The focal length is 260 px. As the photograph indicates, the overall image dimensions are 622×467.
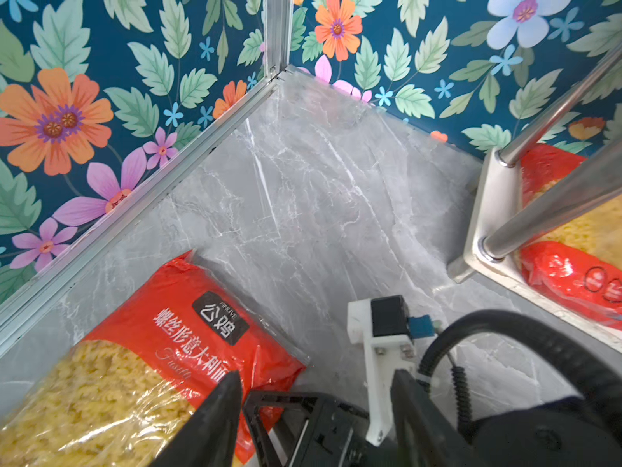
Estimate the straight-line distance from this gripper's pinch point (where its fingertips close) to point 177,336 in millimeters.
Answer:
162

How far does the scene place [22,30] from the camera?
0.719 ft

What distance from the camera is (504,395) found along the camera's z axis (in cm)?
27.1

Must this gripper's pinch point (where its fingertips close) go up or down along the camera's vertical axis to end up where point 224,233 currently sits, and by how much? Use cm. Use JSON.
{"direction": "up", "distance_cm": 5.1}

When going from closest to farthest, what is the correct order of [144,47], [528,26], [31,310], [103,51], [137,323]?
[137,323] → [31,310] → [103,51] → [144,47] → [528,26]

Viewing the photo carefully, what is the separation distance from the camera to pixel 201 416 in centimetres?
7.1

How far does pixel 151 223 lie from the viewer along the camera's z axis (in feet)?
1.011

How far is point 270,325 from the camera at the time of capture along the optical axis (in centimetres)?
27.0

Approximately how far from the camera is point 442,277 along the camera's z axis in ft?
1.077

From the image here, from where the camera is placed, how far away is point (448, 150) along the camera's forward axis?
452 mm

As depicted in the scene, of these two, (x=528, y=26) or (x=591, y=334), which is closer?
(x=591, y=334)

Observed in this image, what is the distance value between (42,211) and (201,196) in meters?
0.157

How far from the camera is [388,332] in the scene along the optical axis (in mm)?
177

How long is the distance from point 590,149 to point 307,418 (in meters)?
0.556

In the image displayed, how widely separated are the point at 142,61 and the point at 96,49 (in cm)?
5.1

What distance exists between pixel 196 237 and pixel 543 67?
520 millimetres

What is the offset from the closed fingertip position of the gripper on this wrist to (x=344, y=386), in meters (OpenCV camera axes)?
(0.031, 0.088, 0.159)

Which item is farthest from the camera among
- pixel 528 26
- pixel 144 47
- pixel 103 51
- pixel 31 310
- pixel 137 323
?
pixel 528 26

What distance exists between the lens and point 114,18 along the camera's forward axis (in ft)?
0.892

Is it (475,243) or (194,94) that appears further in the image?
(194,94)

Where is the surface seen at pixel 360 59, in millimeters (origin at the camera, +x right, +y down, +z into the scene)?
(89, -292, 469)

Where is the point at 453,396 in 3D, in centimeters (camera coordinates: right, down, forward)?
(14.5, 15.5, 25.8)

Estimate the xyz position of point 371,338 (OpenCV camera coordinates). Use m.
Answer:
(0.041, 0.068, 0.178)

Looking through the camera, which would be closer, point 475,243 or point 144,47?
point 475,243

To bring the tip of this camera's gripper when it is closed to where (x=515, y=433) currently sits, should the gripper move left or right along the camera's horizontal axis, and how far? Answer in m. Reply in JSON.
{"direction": "right", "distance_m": 0.068}

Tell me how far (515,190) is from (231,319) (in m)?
0.373

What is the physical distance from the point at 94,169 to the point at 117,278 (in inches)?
5.37
